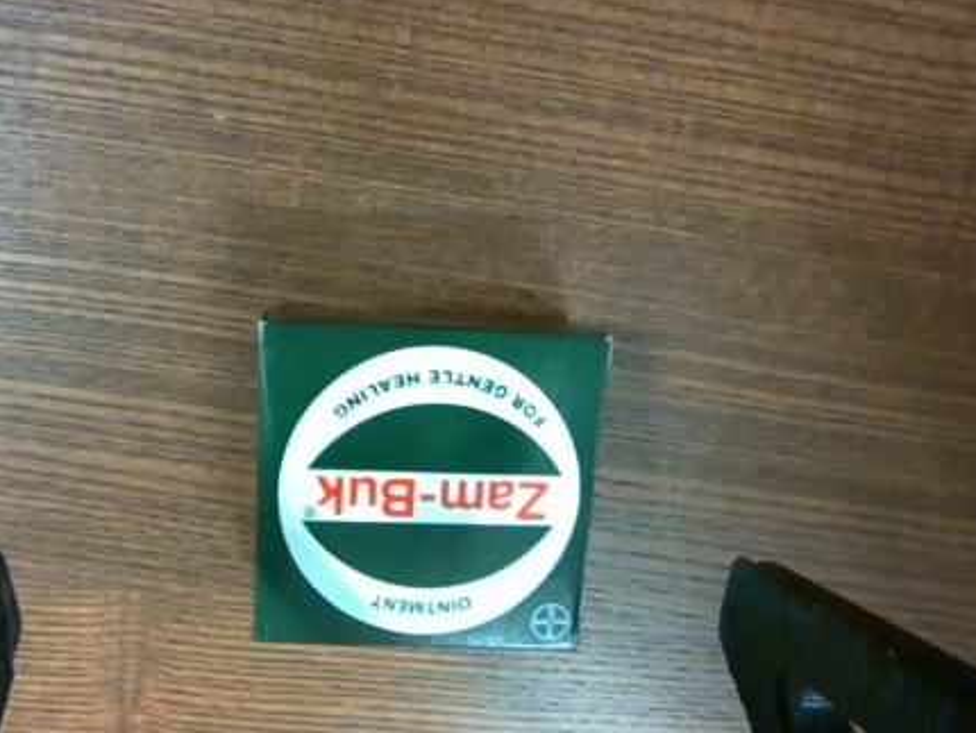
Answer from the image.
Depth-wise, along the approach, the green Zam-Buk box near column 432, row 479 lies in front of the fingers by 39 millimetres.
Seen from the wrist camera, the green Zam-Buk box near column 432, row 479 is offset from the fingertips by 8 millimetres to the right.
